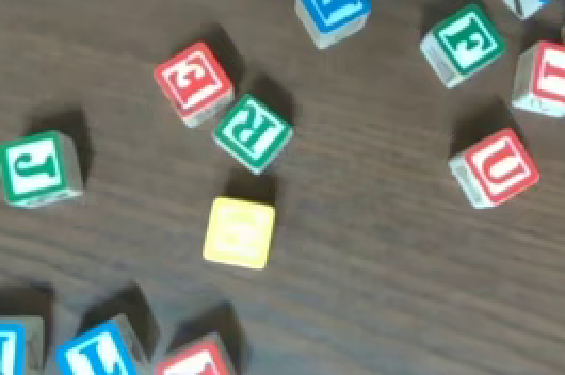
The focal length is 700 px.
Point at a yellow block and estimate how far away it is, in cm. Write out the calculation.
Pixel: (239, 235)
Opposite edges: (233, 265), (245, 200)
Apparent span = sqrt((245 - 233)^2 + (265 - 200)^2) = 66 px
Actual span: about 3.1 cm
Distance = focal length * actual span / apparent span = 700 * 3.1 / 66 = 32.9 cm
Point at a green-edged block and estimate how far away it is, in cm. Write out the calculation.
Pixel: (252, 133)
Opposite edges: (227, 113), (278, 154)
Apparent span = sqrt((278 - 227)^2 + (154 - 113)^2) = 65 px
Actual span: about 3.3 cm
Distance = focal length * actual span / apparent span = 700 * 3.3 / 65 = 35.5 cm
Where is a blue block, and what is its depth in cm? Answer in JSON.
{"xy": [97, 354], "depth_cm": 32.0}
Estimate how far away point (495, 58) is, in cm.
35.8
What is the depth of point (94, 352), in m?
0.32
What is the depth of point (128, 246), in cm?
35.9
